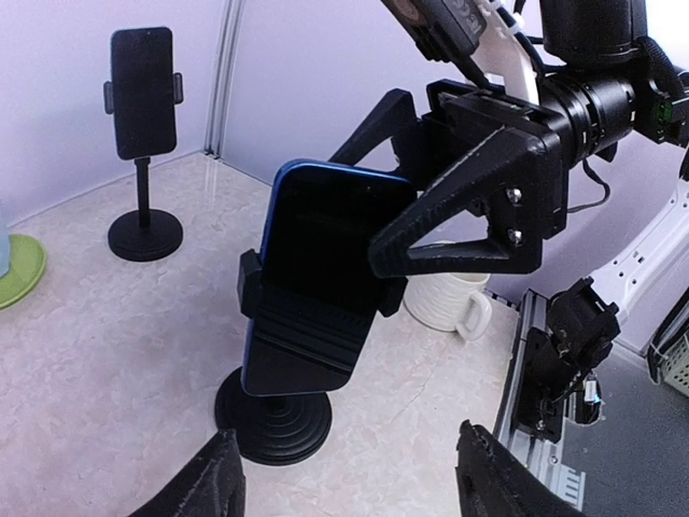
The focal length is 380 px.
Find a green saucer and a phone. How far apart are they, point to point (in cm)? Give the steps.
Green saucer: pixel (27, 255), depth ≈ 38.3 cm
Phone: pixel (321, 293), depth ≈ 18.8 cm
Difference across the image ≈ 41.3 cm
Depth difference = 38.3 - 18.8 = 19.5 cm
Total distance = √(difference across the image² + depth difference²) = √(41.3² + 19.5²) = 45.7 cm
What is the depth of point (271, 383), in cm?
21.6
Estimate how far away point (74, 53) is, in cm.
41.7
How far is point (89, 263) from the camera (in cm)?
42.5
